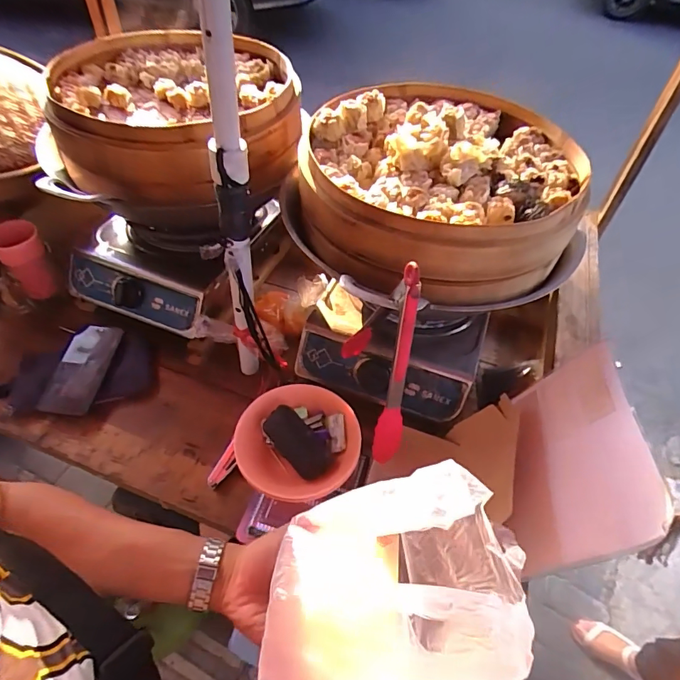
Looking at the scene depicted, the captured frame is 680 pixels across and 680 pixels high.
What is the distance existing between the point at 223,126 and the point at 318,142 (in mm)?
194

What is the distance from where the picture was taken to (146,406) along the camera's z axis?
0.726m

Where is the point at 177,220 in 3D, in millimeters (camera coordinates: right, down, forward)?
(-249, -184, 693)

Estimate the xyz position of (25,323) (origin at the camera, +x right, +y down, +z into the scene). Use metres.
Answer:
(-0.571, -0.030, 0.819)

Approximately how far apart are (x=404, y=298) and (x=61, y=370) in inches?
23.38

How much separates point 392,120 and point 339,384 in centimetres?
42.6

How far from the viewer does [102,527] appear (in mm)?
439

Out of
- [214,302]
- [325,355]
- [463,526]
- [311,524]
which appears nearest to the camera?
[463,526]

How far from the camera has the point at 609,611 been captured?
134.3 centimetres

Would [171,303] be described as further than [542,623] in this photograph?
No

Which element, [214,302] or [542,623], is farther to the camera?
[542,623]

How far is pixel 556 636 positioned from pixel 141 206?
150.9 centimetres

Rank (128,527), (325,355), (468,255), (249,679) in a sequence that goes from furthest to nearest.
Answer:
(249,679) > (325,355) > (468,255) > (128,527)

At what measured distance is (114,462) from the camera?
0.676 meters

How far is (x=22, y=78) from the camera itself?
2.758 feet

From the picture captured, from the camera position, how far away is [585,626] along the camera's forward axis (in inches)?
50.38

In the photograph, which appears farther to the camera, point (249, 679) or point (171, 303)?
point (249, 679)

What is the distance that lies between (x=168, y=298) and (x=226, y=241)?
248 mm

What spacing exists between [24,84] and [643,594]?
6.537 feet

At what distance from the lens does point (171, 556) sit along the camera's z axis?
1.424ft

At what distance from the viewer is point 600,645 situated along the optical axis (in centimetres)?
123.4

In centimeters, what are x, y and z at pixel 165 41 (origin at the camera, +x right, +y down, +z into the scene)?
(-31.3, -53.6, 81.1)

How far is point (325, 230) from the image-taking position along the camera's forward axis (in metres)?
0.586
